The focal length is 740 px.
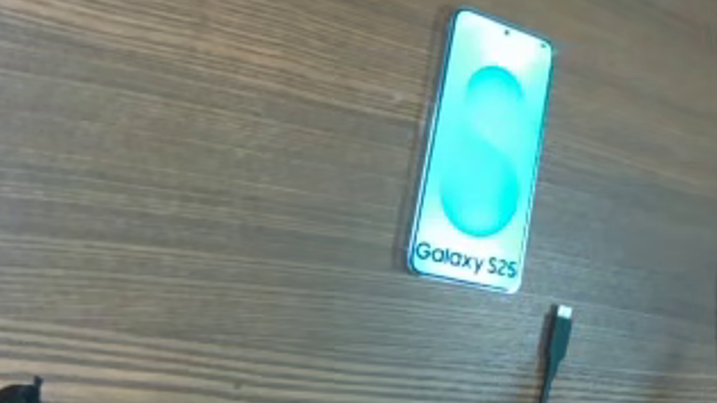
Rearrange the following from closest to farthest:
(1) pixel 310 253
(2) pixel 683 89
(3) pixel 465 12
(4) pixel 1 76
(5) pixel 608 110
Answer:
(4) pixel 1 76, (1) pixel 310 253, (3) pixel 465 12, (5) pixel 608 110, (2) pixel 683 89

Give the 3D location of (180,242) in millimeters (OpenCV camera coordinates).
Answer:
(-78, 18, 336)

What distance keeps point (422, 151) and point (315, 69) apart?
0.235ft

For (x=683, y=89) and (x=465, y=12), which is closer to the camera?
(x=465, y=12)

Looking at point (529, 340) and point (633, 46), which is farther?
point (633, 46)

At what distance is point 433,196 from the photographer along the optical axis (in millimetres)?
387

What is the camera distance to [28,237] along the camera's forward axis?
0.310 meters

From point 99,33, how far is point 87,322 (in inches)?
4.85

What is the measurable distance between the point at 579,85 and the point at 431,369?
19.1 centimetres

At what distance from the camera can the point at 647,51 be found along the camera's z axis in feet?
1.520

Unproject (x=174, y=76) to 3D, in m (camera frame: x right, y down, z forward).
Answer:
(-0.082, -0.057, 0.336)

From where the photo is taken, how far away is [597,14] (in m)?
0.445

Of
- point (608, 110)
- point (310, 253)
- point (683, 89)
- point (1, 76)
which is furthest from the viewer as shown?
point (683, 89)

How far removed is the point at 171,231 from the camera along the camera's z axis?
0.335 meters

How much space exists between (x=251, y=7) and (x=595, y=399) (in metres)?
0.298

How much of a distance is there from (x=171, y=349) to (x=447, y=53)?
0.202m

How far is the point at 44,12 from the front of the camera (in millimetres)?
313

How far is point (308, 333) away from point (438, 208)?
93 millimetres

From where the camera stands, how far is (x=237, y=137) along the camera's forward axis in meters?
0.348

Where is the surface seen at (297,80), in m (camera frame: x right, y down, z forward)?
(-0.029, -0.059, 0.361)

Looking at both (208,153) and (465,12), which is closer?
(208,153)

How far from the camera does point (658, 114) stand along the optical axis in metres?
0.466

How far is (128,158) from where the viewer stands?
327 millimetres
